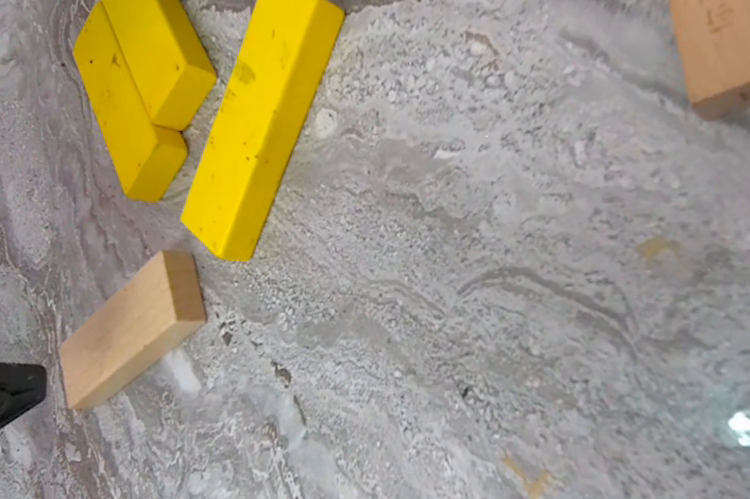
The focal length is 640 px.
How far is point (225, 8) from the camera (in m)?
0.258
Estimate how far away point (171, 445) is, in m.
0.260
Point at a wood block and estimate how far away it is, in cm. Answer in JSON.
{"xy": [745, 20], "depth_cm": 12.5}
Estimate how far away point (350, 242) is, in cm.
20.7
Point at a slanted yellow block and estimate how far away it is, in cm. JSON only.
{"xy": [165, 55], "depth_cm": 25.5}
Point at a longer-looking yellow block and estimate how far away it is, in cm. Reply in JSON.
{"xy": [292, 31], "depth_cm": 20.9}
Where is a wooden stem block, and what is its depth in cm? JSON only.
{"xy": [153, 310], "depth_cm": 24.9}
